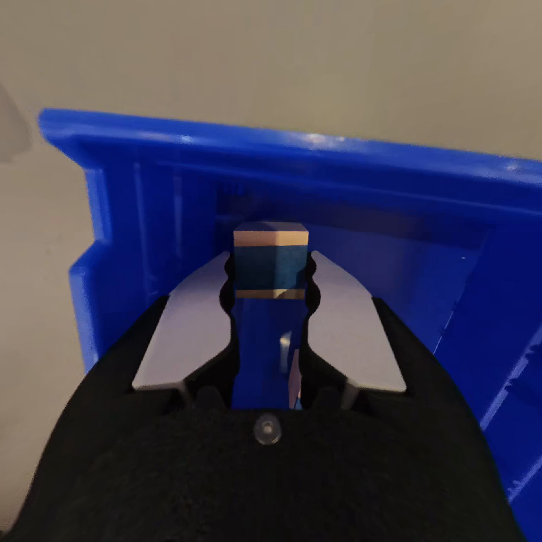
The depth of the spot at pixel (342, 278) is 10.3 centimeters.
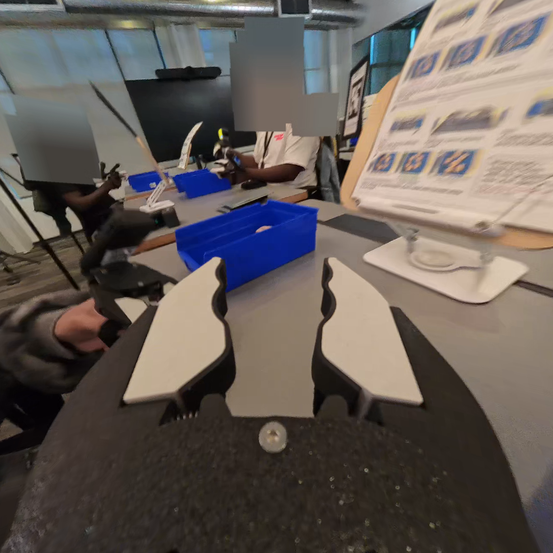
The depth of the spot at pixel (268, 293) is 45.1 centimeters.
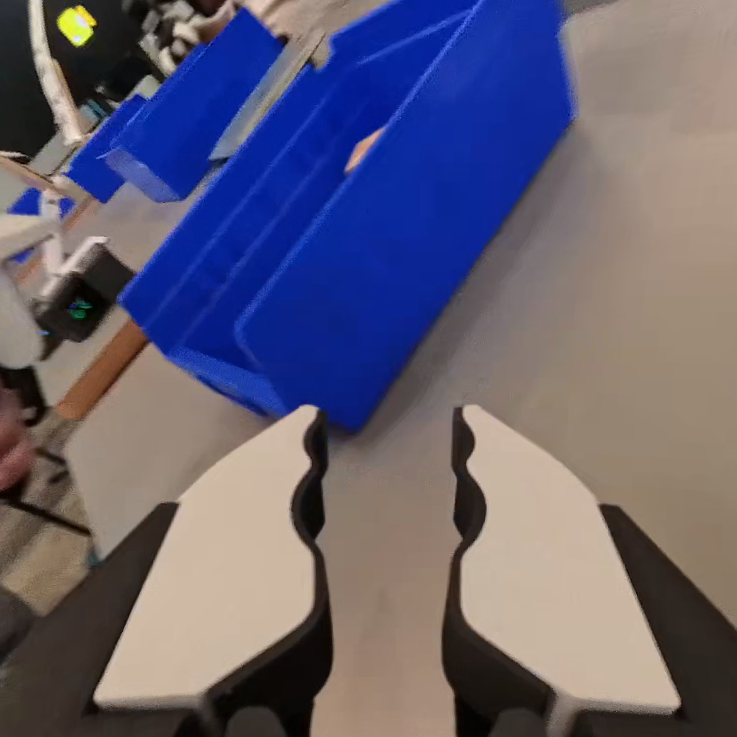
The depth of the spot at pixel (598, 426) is 20.8 centimeters.
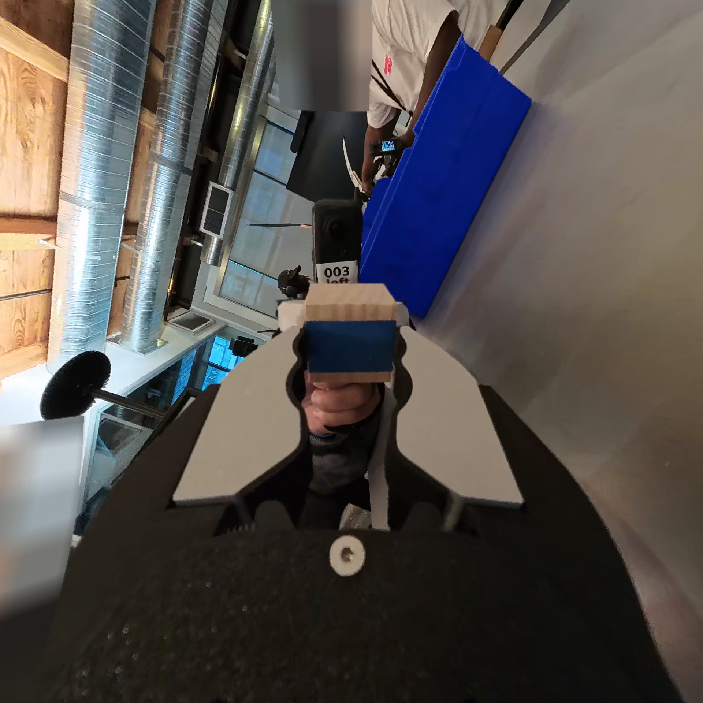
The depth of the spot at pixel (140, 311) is 346.6 centimeters.
